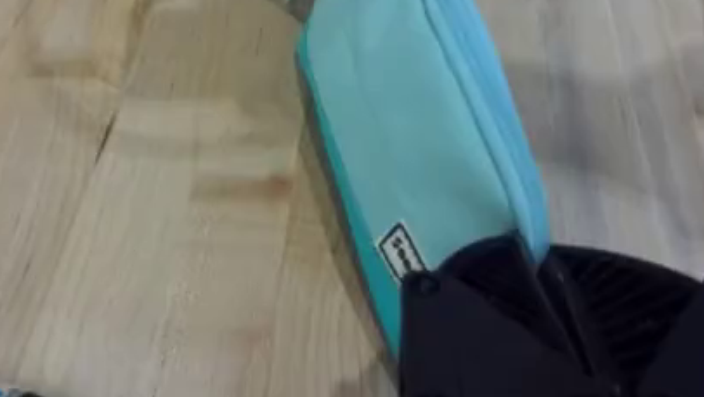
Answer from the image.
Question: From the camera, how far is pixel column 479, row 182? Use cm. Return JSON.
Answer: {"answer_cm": 20.7}

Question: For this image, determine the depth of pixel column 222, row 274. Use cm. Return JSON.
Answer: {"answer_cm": 28.1}

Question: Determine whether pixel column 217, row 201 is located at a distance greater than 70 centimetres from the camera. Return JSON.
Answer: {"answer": false}

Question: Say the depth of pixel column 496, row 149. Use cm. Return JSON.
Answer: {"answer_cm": 20.3}

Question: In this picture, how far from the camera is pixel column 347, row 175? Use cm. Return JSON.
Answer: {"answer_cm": 24.8}

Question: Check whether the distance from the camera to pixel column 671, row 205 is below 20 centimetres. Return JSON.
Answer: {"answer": false}

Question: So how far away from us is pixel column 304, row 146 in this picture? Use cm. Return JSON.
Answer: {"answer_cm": 32.0}

